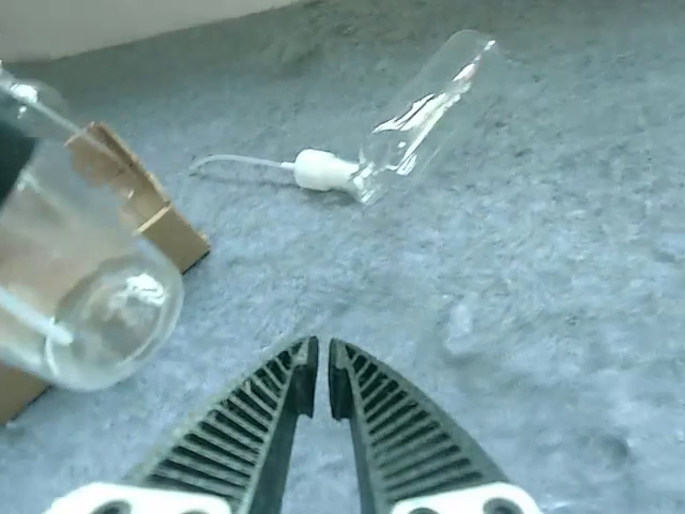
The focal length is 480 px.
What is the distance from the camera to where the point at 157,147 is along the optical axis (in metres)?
0.38

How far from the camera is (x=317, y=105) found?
0.34m

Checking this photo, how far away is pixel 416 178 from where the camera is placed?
0.873ft

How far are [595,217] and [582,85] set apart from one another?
0.09 meters

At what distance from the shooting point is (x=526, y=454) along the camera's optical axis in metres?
0.17

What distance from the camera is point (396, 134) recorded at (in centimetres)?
29.2

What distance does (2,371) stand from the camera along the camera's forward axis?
0.807 feet

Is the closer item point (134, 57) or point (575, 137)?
point (575, 137)

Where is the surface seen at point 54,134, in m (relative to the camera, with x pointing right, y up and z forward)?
(-0.192, 0.079, 0.309)

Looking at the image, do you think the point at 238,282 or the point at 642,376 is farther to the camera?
the point at 238,282

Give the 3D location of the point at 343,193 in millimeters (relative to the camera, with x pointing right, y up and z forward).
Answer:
(-7, 37, 279)

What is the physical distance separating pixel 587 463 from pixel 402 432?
105 millimetres

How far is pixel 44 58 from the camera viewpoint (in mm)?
579

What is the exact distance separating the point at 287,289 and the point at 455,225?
3.64 inches

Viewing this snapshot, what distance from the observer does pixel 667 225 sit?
201 millimetres

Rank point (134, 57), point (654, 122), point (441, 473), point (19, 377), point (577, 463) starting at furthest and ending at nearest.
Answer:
point (134, 57) > point (19, 377) > point (654, 122) > point (577, 463) > point (441, 473)

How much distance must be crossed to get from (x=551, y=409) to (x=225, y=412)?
0.13 meters
